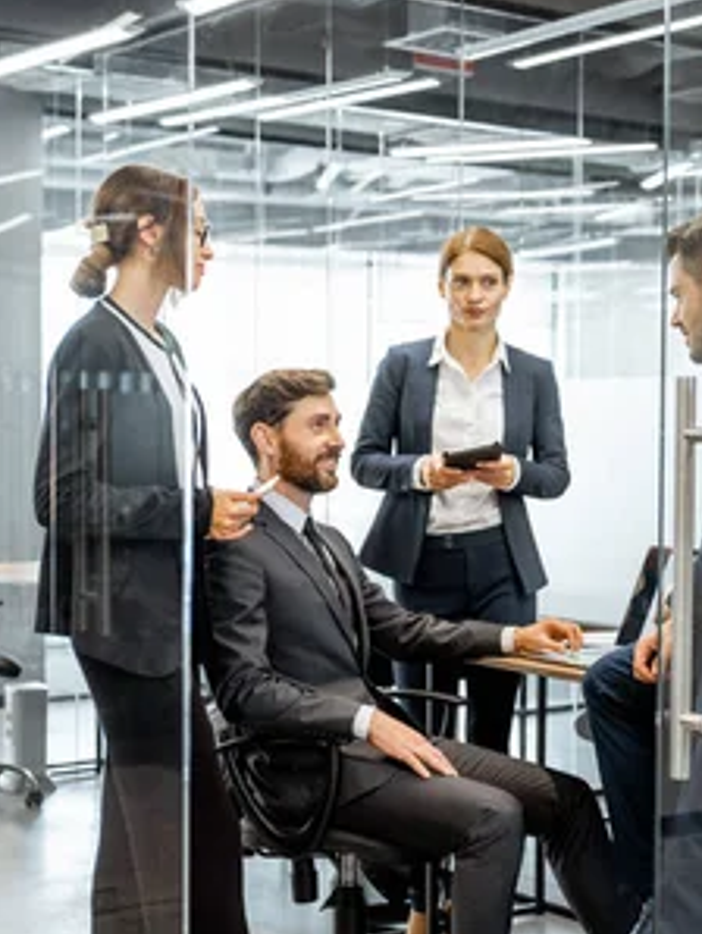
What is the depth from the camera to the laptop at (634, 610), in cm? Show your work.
Opposite edges: (672, 553), (585, 652)
Real span across the view ≈ 29.6 cm
Span in the image = sqrt((672 - 585)^2 + (652 - 553)^2) = 132 px
Focal length ≈ 1840 px
Depth = focal length * real span / span in the image = 1840 * 29.6 / 132 = 412.6 cm
